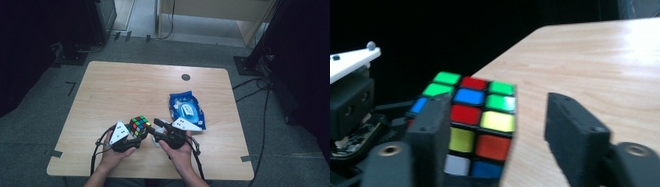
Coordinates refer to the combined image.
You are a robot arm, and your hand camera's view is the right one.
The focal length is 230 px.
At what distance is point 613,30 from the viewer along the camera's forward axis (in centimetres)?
46.1

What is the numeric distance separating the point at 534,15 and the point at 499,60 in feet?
3.295

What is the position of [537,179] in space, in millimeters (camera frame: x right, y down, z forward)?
(44, 90, 242)

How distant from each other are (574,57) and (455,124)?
364 millimetres

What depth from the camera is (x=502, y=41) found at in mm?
1345

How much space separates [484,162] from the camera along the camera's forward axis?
0.409 ft

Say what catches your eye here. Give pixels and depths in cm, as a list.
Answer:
- cube (472, 123): 12.1 cm

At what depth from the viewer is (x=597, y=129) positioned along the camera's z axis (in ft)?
0.239

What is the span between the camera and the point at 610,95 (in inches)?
12.17

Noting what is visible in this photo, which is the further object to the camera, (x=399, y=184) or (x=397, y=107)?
(x=397, y=107)

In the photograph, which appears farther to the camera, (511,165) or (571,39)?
(571,39)

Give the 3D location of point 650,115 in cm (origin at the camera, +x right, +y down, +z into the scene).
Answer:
(16.9, 2.4, 25.8)

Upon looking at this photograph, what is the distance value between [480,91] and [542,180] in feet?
0.463

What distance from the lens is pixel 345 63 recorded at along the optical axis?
134mm

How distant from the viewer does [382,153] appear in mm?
63

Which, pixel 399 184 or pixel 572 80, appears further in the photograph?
pixel 572 80

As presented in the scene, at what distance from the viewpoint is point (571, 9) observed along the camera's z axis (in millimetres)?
1343

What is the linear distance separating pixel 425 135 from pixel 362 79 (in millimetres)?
109
